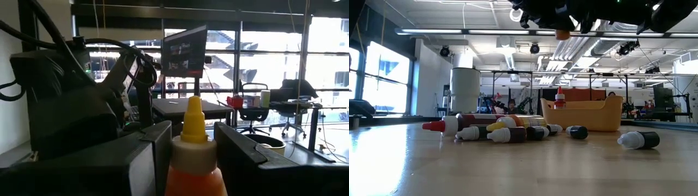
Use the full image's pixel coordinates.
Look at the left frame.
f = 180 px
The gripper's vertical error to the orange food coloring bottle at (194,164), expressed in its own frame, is 5 mm down.
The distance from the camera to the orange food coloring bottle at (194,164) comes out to 87 mm.
